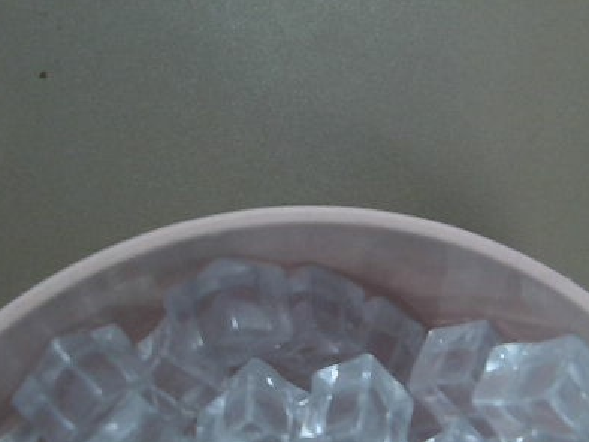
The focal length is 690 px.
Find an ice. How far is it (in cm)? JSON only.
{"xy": [361, 409], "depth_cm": 17.6}
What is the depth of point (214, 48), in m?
0.23
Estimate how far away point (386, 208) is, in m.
0.24
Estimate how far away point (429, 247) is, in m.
0.14
